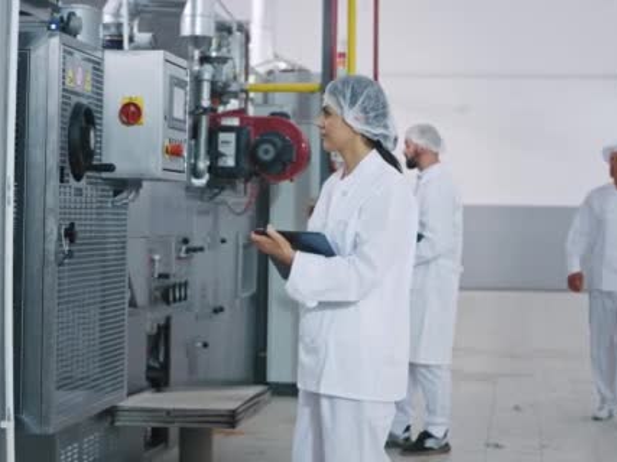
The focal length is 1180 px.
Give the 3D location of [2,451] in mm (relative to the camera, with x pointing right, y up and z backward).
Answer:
(-711, -511, -2751)

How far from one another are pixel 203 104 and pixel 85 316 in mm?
1670

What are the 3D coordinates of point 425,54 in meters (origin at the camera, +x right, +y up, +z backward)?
(1.63, 2.46, -16.45)

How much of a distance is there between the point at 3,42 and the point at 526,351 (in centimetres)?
745

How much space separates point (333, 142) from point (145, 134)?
0.75 meters

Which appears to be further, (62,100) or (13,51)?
(62,100)

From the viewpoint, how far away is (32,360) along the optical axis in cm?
339

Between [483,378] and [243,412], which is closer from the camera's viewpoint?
[243,412]

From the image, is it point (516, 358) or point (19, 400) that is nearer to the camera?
point (19, 400)

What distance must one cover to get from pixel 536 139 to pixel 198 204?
1185 cm

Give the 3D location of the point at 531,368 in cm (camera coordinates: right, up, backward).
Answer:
(161, -100, -854)

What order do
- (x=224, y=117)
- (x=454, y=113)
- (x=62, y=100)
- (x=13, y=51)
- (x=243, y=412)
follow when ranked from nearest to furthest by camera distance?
(x=13, y=51), (x=62, y=100), (x=243, y=412), (x=224, y=117), (x=454, y=113)

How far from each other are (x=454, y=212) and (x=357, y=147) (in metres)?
2.39

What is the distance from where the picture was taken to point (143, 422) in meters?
4.08

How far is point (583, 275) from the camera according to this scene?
6.38 m

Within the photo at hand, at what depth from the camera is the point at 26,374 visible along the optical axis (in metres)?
3.39

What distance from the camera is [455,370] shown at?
332 inches

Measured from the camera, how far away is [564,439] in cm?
582

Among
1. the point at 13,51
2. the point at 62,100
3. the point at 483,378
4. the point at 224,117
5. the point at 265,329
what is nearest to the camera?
the point at 13,51

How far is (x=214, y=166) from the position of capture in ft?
17.7

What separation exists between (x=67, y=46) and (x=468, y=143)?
1348cm

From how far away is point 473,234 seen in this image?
1668 cm

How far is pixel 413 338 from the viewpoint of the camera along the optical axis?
5350mm
